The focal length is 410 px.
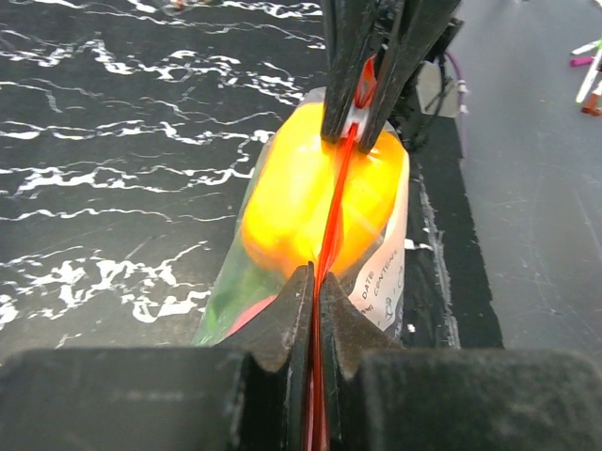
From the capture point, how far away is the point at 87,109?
1.448ft

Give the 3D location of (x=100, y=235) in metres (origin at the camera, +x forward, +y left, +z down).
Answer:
(0.383, 0.185, 0.009)

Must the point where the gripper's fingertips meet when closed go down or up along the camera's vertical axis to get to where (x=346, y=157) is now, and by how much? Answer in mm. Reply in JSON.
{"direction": "up", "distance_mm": 49}

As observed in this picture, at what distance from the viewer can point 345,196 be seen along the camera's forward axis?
6.69 inches

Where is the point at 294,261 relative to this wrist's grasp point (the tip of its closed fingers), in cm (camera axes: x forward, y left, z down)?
(2.2, 0.8, -0.5)

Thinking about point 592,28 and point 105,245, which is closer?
point 105,245

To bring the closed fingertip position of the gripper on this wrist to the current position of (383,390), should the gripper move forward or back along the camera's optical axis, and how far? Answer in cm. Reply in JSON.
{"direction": "back", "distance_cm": 11.4}

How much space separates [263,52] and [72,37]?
0.220 m

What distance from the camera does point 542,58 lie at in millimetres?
602

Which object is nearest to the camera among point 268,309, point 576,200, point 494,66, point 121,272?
point 268,309

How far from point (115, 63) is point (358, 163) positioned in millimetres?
414

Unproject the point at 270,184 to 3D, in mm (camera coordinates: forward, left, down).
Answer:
(182, 13, -18)

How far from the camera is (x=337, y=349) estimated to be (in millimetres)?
79

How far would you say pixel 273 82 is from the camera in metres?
0.497

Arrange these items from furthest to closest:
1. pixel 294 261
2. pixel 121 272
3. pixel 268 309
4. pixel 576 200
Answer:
pixel 576 200, pixel 121 272, pixel 294 261, pixel 268 309

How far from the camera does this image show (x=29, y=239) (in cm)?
37.3

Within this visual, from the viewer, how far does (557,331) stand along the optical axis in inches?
16.06

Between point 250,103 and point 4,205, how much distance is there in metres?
0.264

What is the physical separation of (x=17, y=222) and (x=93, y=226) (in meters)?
0.065

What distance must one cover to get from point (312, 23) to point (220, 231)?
33.3 cm

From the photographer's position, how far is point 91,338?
0.344m

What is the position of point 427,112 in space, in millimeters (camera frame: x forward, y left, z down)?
(507, -160, -143)

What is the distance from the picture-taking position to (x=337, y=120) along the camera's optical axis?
0.164 meters

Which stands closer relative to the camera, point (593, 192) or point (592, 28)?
point (593, 192)

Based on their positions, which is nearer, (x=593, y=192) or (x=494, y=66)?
(x=593, y=192)

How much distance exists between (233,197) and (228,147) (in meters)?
0.062

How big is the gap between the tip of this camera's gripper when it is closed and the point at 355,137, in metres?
0.063
